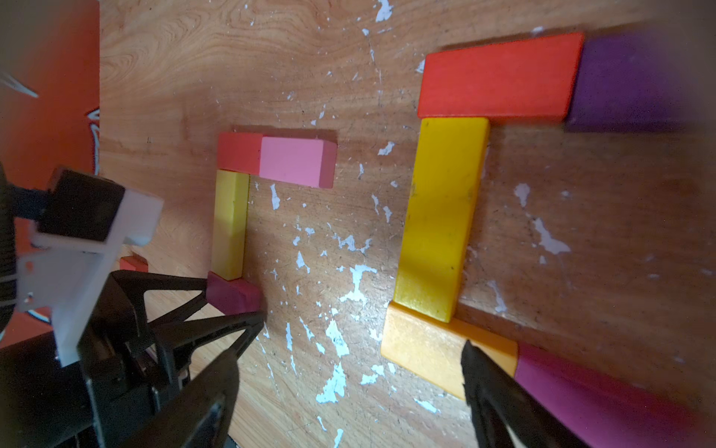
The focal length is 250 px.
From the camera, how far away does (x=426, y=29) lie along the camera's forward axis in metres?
0.136

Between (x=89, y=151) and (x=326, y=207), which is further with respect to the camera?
(x=89, y=151)

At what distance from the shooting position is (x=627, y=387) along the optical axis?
0.096 metres

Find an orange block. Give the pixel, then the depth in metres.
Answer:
(422, 349), 0.127 metres

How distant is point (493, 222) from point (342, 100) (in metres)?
0.115

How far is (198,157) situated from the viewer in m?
0.269

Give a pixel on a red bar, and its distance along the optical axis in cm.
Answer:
[496,77], 10.6 cm

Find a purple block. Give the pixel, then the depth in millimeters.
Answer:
(627,81), 85 millimeters

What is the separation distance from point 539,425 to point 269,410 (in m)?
0.223

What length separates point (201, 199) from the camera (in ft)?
0.883

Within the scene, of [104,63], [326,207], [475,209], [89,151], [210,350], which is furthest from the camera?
[89,151]

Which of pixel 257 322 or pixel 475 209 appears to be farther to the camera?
pixel 257 322

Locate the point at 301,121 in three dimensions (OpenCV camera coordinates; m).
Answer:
(-0.036, -0.068, 0.187)

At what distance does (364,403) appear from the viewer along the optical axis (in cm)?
16.4

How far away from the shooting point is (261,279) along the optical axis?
0.218m

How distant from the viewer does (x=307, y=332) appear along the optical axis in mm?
191

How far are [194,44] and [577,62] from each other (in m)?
0.328

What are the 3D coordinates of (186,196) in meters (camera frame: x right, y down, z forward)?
(-0.187, -0.024, 0.287)

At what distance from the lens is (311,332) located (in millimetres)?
188

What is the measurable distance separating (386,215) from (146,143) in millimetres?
369
